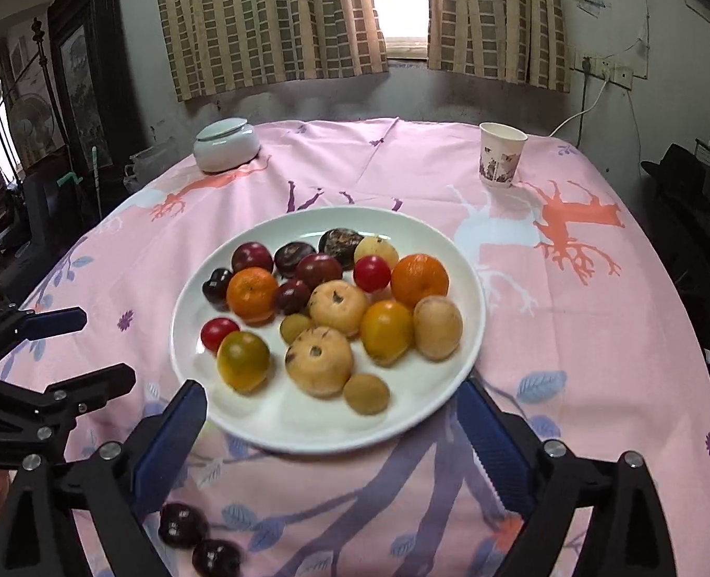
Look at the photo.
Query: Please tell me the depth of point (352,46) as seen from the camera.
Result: It's about 82.7 centimeters away.
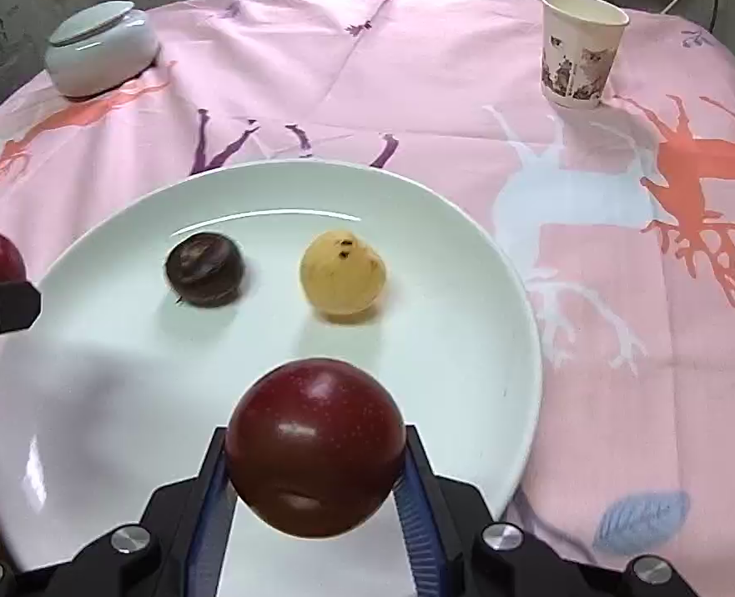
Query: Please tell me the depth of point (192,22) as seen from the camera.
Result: It's about 58.9 centimeters away.
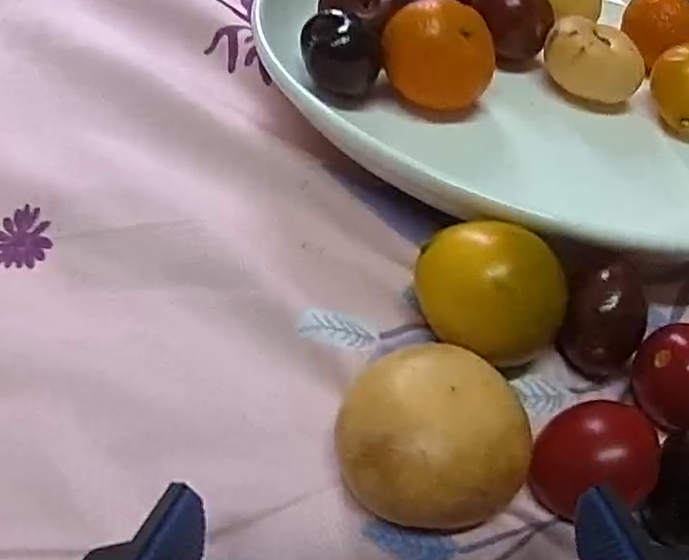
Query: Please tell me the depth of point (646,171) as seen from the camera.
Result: It's about 21.9 centimeters away.
